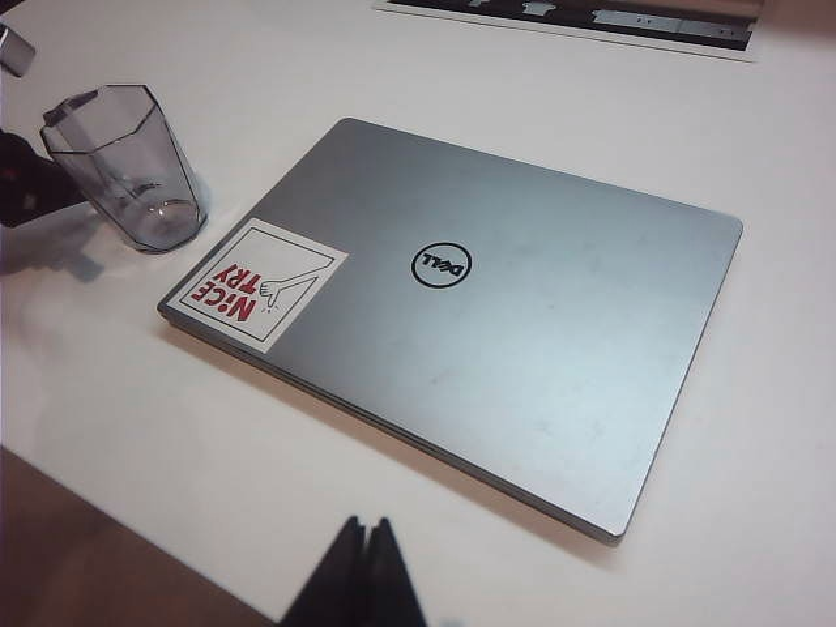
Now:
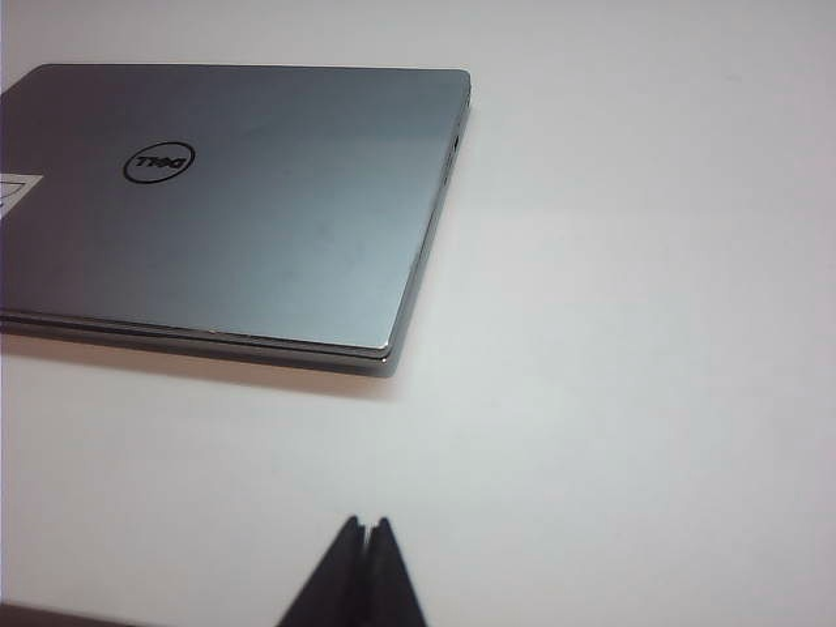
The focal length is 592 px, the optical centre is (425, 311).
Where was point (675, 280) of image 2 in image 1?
out of view
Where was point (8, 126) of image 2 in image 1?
[320, 187]
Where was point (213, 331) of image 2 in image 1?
[476, 464]
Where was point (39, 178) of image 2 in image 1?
[345, 256]
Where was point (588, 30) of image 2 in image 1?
out of view
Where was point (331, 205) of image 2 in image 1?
[586, 357]
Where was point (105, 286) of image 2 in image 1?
[394, 389]
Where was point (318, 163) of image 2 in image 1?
[579, 303]
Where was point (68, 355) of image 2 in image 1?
[356, 434]
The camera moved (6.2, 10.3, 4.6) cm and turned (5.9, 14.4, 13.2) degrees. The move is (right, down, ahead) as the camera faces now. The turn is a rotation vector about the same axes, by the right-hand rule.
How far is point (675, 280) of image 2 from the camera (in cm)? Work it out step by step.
In image 1: out of view, so can't triangulate
Estimated depth ≈ 27.4 cm
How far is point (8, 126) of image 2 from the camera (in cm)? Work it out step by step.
In image 1: (320, 187)
Lens distortion: small
With the camera's turn undone = (320, 187) rotated by (-5.9, -14.4, -13.2) degrees = (139, 288)
Shift in y = 288 - 126 = 162 px
Pixels from centre = 288 - 311 = -23 px
Depth = (focal length * move down - pixels from centre * move ahead) / shift = (592 * 10.3 - (-23) * 4.6) / 162 = (6097.6 - (-105.8)) / 162 = 6203.4 / 162 = 38.3 cm
